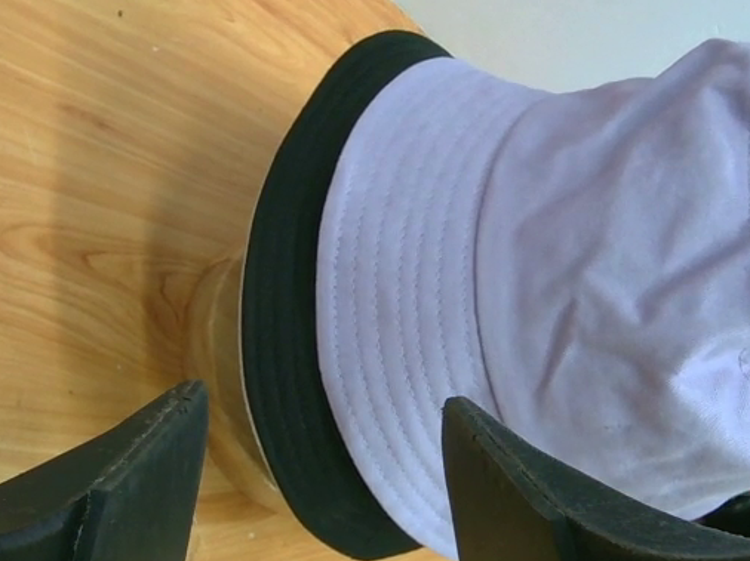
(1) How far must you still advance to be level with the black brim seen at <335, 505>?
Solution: Roughly 1.9 centimeters
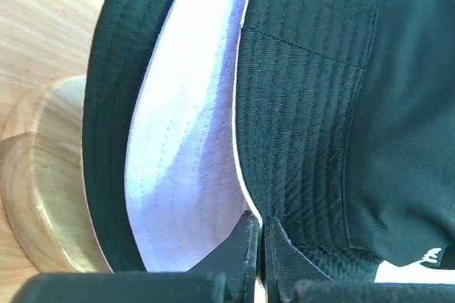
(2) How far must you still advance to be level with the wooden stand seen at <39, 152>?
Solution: Roughly 4.2 centimeters
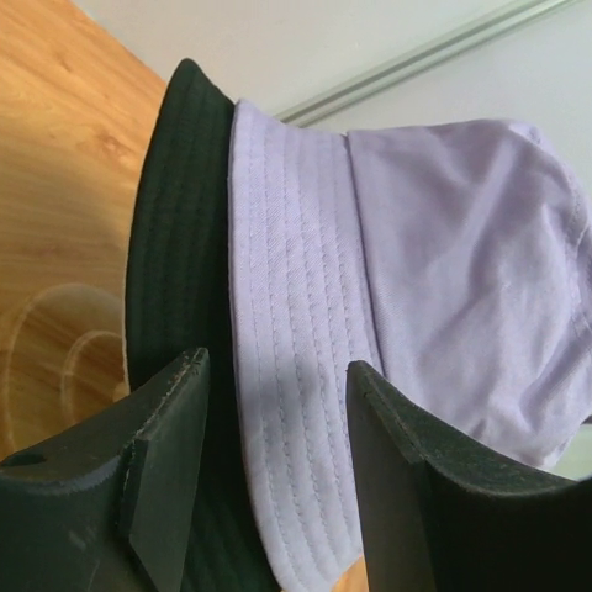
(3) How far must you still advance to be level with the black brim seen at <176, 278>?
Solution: Roughly 1.8 centimeters
